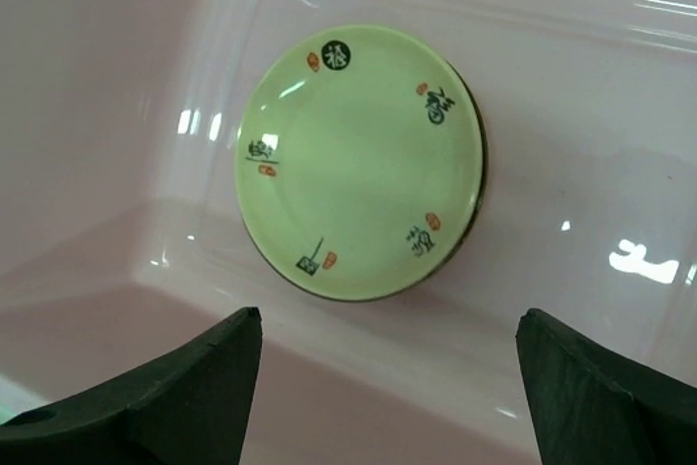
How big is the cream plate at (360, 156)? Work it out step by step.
Actual size ~ 14.8 cm
Opposite edges: (360, 26), (360, 299)
Size in the image = 299 - 26 = 273 px
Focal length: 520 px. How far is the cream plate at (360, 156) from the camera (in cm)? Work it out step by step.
Depth = focal length * actual size / size in the image = 520 * 14.8 / 273 = 28.2 cm
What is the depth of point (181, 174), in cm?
36.8
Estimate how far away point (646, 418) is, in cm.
7.5
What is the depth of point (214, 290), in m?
0.36
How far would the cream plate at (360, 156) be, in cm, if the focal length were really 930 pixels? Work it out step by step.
Depth = focal length * actual size / size in the image = 930 * 14.8 / 273 = 50.4 cm
